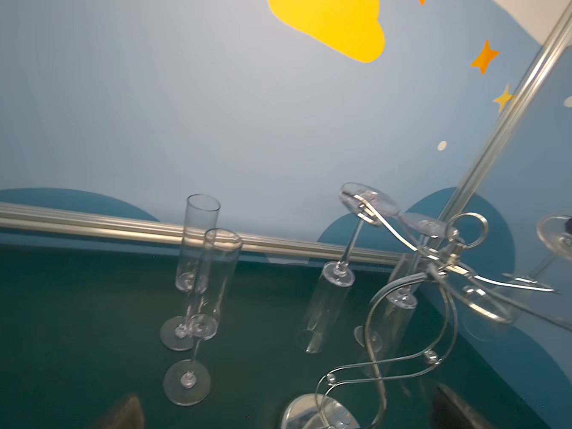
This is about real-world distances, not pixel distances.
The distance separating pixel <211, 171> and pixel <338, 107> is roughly 11.8 inches.
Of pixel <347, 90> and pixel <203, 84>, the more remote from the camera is pixel <347, 90>.
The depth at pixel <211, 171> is 23.8 inches.
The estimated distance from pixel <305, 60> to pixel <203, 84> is 7.7 inches.
